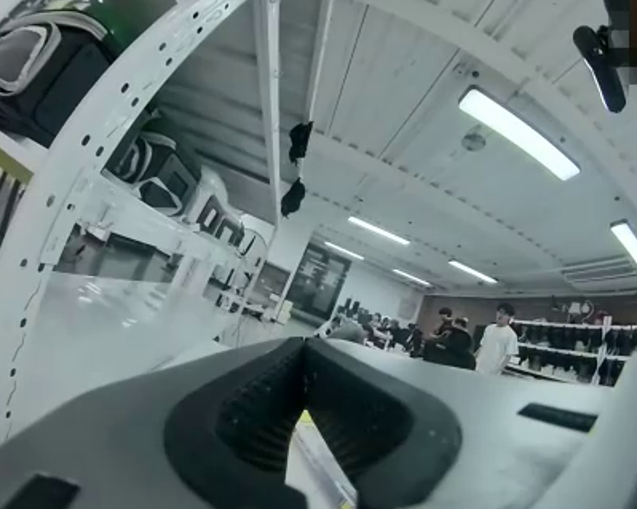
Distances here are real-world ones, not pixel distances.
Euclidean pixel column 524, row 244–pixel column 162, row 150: 4.58 m
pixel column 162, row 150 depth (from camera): 0.47 m
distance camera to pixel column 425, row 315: 5.80 m
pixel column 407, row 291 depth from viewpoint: 5.57 m
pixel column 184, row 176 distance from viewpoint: 0.60 m
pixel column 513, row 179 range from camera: 2.22 m
